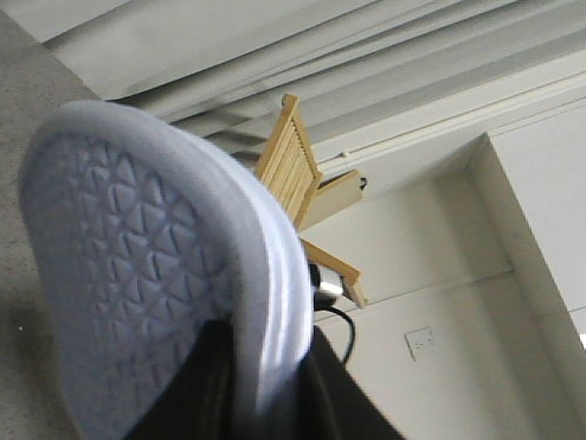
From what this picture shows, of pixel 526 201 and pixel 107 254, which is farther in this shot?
pixel 526 201

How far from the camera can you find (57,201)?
0.150 m

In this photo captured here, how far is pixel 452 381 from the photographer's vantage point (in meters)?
1.632

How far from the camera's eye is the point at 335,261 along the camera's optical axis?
85.1 cm

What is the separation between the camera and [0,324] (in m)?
0.443

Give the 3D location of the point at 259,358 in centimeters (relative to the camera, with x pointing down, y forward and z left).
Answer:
(2.2, 9.5, 0.5)

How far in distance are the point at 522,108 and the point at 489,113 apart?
92mm

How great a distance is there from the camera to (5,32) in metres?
0.603

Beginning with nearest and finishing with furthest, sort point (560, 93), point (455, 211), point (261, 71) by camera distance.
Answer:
point (261, 71) < point (560, 93) < point (455, 211)

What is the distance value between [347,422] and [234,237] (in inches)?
1.52

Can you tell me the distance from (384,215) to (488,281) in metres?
0.345

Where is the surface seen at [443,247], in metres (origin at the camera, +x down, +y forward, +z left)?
(0.079, 1.731, -0.437)

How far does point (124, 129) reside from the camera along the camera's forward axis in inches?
5.05

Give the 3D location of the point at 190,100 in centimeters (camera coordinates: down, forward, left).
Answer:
(-20.0, 96.2, 17.2)

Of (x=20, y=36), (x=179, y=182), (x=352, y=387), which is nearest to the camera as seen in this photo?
(x=352, y=387)

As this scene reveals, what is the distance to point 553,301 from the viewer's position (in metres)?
1.425

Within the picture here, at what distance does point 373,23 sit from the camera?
0.903 m

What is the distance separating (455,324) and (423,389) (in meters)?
0.200

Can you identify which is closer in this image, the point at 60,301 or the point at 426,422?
the point at 60,301

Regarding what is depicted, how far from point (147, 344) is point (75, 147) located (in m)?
0.051

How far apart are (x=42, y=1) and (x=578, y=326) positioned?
4.053 ft

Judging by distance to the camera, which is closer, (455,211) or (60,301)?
(60,301)

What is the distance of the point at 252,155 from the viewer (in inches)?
48.58
